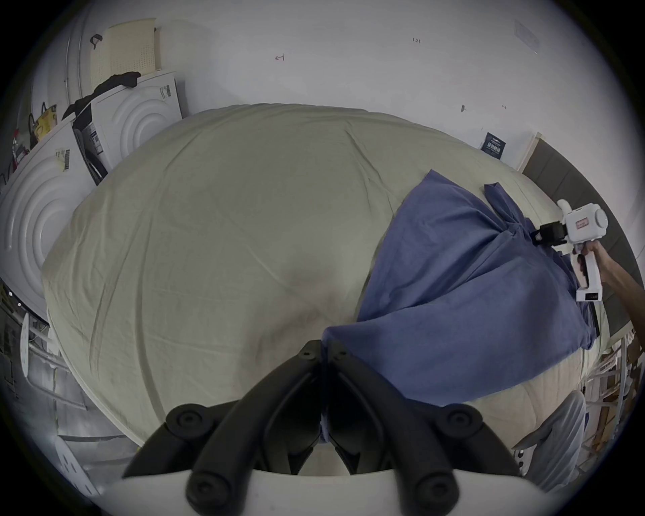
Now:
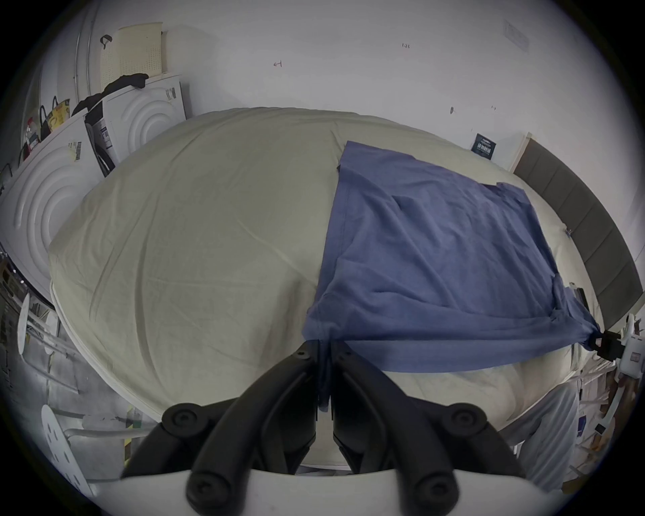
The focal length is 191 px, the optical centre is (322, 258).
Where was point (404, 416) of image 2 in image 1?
on the gripper
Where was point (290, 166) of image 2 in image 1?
[308, 176]
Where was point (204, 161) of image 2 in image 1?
[203, 169]
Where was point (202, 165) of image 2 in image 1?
[201, 175]
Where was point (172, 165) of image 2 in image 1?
[166, 173]
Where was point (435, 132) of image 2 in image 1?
[445, 131]
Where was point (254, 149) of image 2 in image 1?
[261, 154]
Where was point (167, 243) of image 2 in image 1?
[166, 286]
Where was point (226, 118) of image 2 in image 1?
[225, 117]
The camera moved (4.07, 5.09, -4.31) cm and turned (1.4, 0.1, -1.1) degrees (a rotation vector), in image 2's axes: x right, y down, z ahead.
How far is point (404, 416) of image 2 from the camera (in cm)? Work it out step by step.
Match in image 1: it moves with the camera, so can't triangulate
Estimated depth ≈ 4.4 cm
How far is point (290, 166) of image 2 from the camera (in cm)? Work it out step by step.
Match in image 1: (308, 176)
Lens distortion: too large to triangulate
Estimated depth ≈ 32.8 cm
